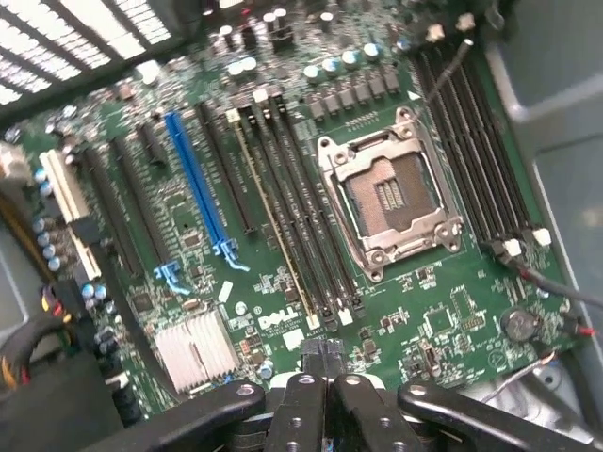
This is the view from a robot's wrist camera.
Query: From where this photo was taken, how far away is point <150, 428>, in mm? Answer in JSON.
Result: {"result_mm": 82}
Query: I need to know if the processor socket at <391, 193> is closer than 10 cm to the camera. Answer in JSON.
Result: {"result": false}
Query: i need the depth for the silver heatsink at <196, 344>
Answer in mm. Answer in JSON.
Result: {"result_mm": 243}
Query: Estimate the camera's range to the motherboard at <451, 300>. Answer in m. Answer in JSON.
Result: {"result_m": 0.252}
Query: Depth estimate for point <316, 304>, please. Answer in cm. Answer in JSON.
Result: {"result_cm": 24.8}
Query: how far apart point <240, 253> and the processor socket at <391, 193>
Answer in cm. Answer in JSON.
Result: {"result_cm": 10.9}
